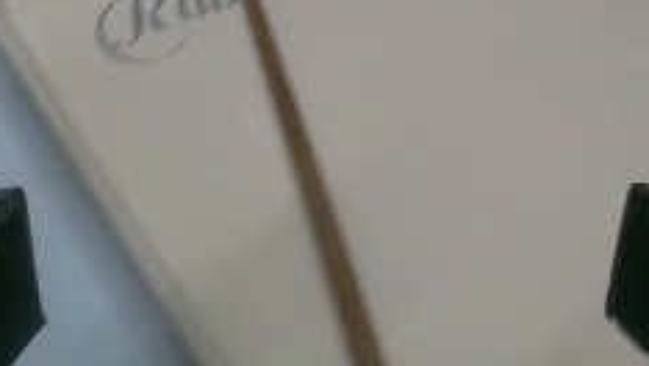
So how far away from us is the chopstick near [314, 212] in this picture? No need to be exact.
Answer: 17 cm.
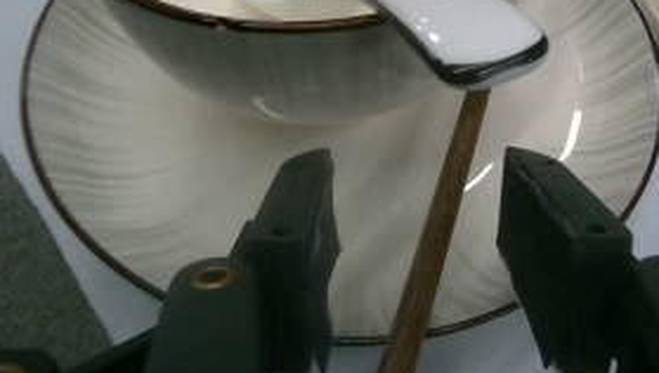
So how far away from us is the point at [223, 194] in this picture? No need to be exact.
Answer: 15 cm.
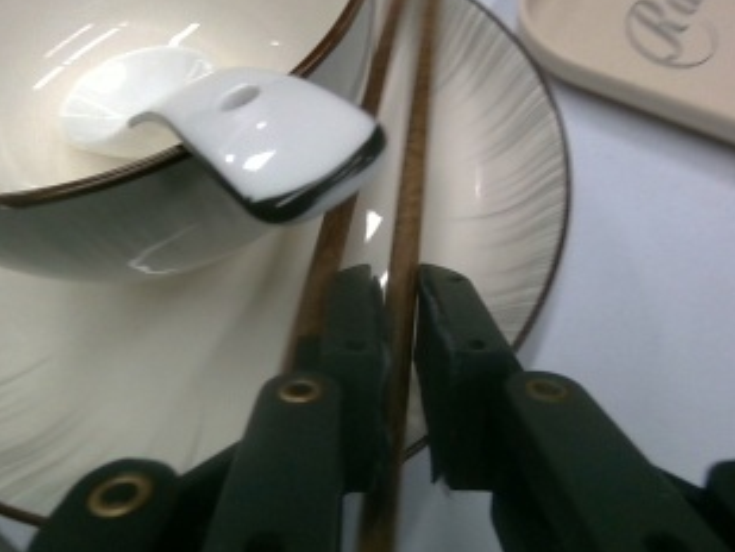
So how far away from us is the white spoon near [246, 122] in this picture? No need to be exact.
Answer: 6 cm.
